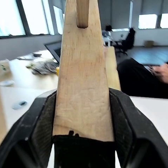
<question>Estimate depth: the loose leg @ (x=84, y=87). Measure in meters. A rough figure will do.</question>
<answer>0.09</answer>
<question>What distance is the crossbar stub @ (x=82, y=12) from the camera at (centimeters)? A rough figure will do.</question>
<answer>11</answer>
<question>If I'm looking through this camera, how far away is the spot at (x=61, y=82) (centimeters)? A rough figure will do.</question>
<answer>9</answer>
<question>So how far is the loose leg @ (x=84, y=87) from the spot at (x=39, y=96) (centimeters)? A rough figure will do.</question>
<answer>3</answer>
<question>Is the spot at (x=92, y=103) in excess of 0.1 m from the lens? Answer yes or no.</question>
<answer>No</answer>
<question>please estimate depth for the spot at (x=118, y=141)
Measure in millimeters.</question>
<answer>61</answer>
